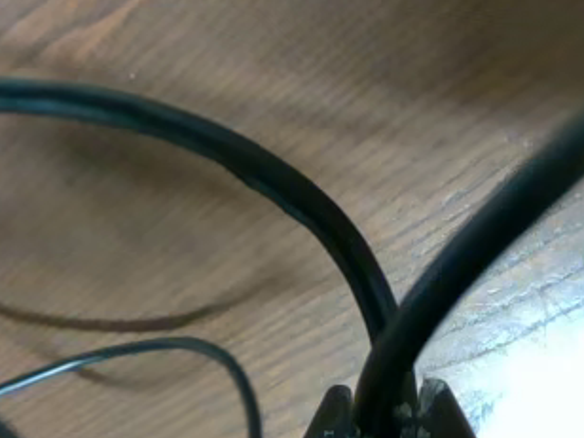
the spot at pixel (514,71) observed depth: 17 cm
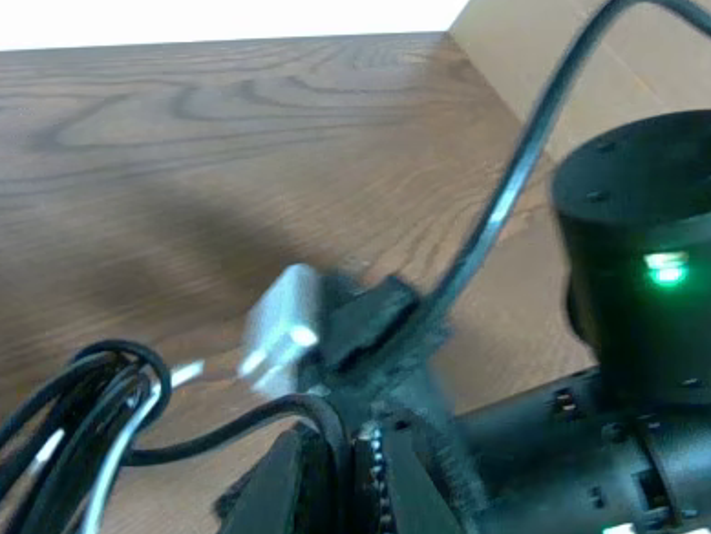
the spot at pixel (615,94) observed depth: 82 cm
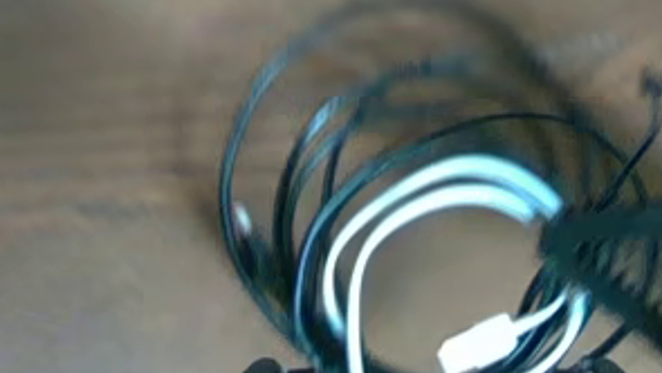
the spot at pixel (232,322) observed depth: 37 cm
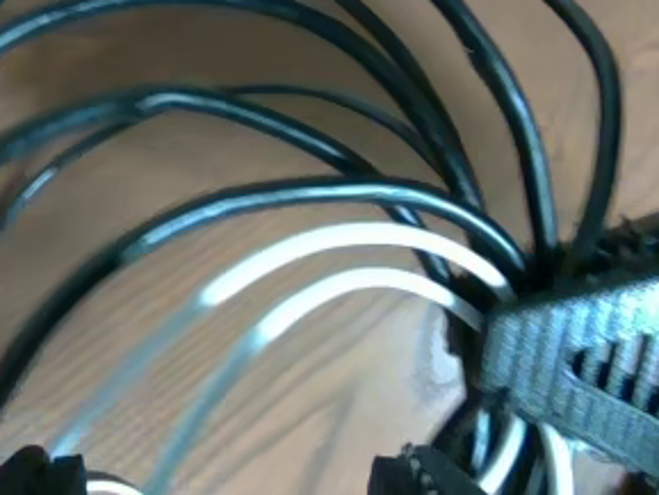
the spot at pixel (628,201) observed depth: 60 cm
